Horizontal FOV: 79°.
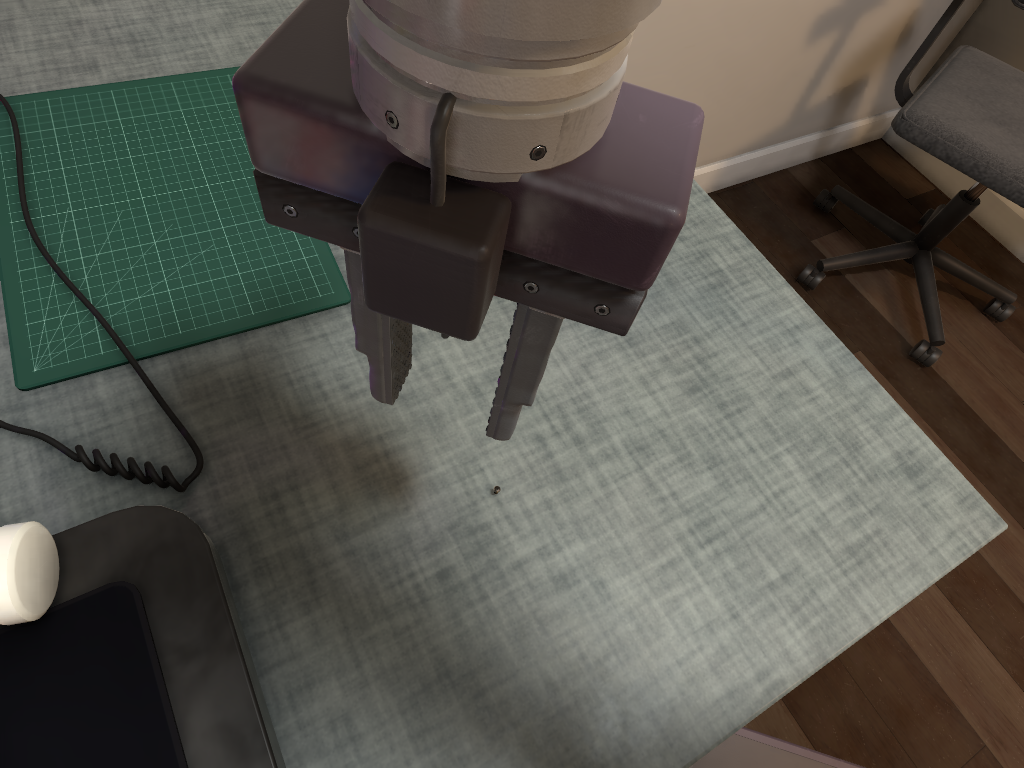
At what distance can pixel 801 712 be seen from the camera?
41.73 inches

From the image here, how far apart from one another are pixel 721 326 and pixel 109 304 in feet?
1.517

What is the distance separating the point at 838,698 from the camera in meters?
1.081

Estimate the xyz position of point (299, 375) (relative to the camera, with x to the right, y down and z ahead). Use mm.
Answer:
(-148, -6, 436)

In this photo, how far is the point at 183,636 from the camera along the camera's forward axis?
0.318 metres

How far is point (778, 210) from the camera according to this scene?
1.732 m

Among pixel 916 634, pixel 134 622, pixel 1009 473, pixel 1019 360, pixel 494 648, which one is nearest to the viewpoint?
pixel 134 622

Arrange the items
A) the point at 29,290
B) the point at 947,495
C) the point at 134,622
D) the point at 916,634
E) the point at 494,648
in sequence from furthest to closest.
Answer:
the point at 916,634 → the point at 947,495 → the point at 29,290 → the point at 494,648 → the point at 134,622

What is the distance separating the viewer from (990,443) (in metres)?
1.419

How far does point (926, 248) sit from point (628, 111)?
1722 mm

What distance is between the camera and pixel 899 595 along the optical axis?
0.418 metres

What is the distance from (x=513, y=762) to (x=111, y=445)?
30.5 centimetres

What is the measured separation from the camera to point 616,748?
1.135ft

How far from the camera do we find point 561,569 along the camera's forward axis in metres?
0.393

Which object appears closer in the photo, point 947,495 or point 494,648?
point 494,648

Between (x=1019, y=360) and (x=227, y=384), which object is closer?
(x=227, y=384)

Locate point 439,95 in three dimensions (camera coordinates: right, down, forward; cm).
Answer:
(-1.5, -5.8, 12.5)

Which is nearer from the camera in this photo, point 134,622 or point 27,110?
point 134,622

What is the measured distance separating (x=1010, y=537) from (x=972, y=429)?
0.253 metres

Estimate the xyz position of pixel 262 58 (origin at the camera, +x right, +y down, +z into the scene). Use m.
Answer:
(-0.059, -0.077, 0.148)

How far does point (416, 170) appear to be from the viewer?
0.148 meters

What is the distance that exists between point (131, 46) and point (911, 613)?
1466 mm

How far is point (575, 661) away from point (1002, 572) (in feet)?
4.315
